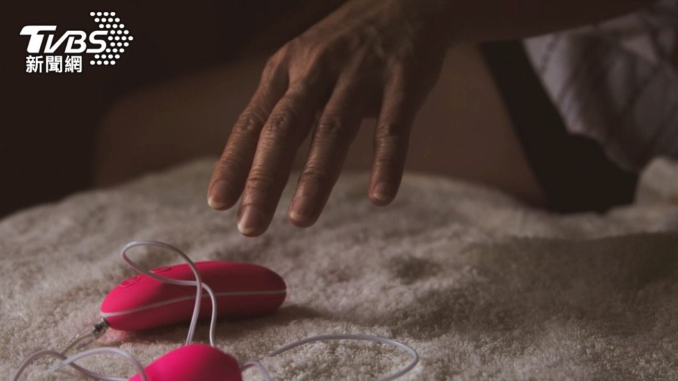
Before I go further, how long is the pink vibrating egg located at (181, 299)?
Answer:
I'd put the pink vibrating egg located at (181, 299) at 0.080 m.
